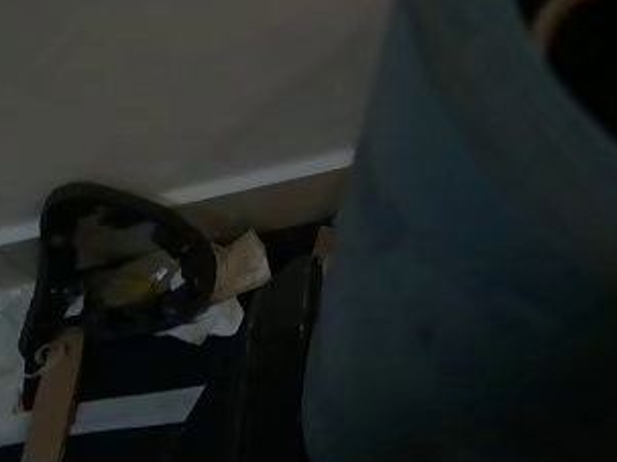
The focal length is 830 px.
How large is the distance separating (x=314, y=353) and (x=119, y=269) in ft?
2.23

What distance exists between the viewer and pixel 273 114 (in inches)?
23.61

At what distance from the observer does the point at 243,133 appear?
61.7 centimetres

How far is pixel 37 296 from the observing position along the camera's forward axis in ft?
2.33

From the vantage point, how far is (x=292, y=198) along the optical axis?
2.253 ft

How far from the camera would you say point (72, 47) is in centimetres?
51.5

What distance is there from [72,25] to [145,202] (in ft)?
0.62

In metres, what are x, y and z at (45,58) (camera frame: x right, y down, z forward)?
(-0.164, -0.108, 0.521)

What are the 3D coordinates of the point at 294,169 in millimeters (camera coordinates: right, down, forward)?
(-11, -49, 661)

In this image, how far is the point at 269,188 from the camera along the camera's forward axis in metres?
0.67

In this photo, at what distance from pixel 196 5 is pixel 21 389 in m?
0.40

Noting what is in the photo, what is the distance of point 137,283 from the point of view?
0.71 metres

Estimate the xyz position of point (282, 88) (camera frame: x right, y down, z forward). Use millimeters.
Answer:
(-18, -99, 573)

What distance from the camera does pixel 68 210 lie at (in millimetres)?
664

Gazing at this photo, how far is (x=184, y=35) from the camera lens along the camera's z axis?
0.51m
